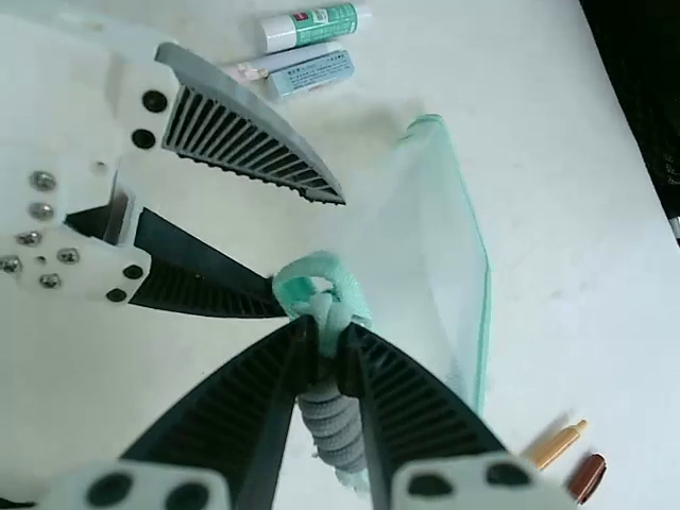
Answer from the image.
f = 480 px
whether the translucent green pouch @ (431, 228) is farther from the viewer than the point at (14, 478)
yep

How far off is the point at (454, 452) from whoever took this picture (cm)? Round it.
Close to 9 centimeters.

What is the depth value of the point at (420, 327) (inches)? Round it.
Somewhere near 14 inches.

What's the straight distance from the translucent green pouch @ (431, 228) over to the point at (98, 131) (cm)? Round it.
About 27 centimeters, straight-line.

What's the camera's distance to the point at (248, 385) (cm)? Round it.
Looks like 10 centimeters.

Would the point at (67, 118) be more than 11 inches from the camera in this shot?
nope

